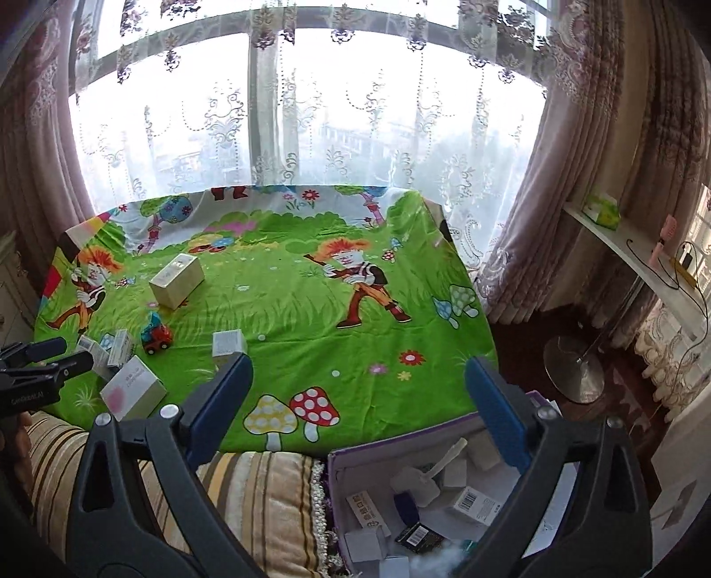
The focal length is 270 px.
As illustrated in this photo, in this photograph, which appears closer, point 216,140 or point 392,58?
point 392,58

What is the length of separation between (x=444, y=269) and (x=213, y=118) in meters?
0.719

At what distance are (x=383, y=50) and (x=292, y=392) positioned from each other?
806 millimetres

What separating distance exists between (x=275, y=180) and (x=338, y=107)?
10.76 inches

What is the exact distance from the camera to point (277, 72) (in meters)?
0.556

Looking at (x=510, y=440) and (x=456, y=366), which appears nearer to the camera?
(x=510, y=440)

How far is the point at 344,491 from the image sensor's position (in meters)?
0.258

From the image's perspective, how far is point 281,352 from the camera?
1.187 feet

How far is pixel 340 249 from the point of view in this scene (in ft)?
1.900

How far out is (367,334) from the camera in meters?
0.401

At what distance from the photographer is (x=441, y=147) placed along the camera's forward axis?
0.760 metres

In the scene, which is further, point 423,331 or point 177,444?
point 423,331

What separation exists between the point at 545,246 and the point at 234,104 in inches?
45.03

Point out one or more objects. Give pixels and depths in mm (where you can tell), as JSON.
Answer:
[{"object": "white shelf", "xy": [631, 254]}, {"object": "purple-rimmed bin", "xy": [445, 503], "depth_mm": 265}, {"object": "striped cushion", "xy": [249, 494], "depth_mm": 165}]

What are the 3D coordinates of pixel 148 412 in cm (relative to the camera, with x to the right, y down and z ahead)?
(-27.5, 17.7, 24.3)

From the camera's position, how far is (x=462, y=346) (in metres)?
0.379

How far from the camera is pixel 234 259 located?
0.525m

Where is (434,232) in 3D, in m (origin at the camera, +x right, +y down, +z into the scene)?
(0.138, -0.080, 0.486)
